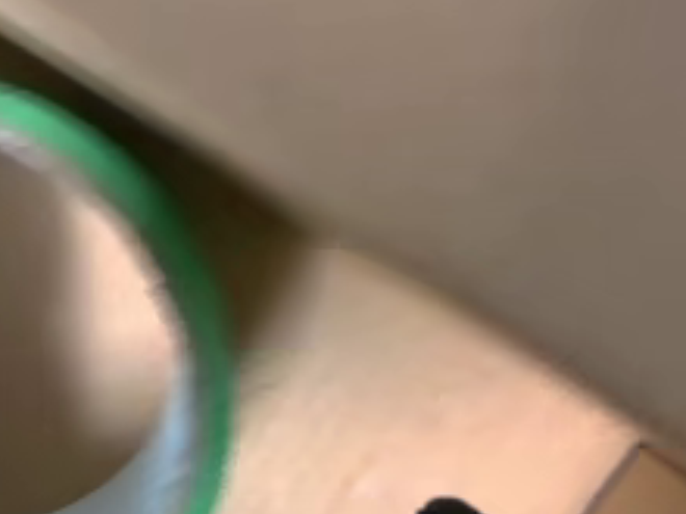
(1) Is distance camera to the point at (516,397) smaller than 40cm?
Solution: yes
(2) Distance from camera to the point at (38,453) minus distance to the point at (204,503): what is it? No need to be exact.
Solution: about 4cm
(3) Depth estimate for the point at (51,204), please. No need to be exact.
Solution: about 18cm
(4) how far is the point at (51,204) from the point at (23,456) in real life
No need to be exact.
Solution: about 5cm
